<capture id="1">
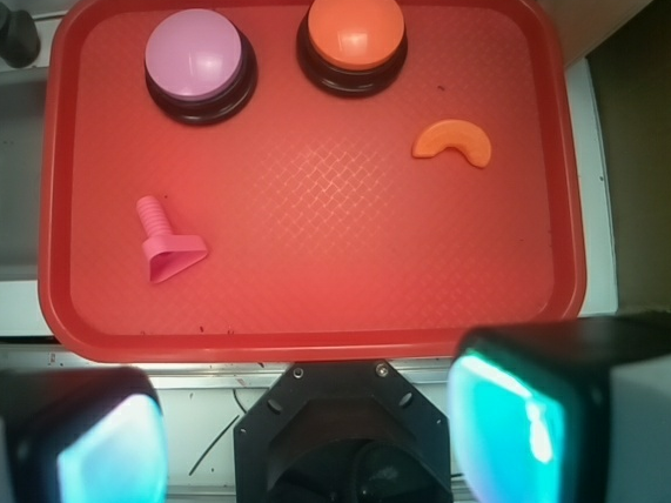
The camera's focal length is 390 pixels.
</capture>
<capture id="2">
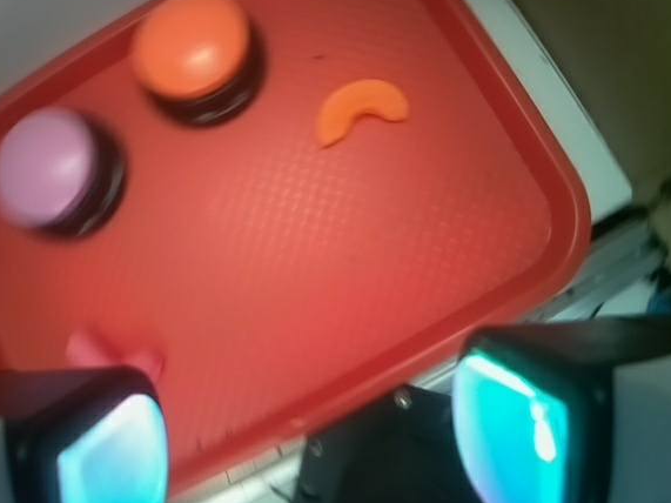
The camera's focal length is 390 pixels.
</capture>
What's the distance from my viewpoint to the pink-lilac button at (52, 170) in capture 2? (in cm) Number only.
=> 22.3
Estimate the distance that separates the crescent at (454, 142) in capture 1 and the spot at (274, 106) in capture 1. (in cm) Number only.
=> 14.3
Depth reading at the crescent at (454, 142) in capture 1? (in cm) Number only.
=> 30.6
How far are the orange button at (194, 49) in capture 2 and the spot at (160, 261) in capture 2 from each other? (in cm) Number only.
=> 13.7
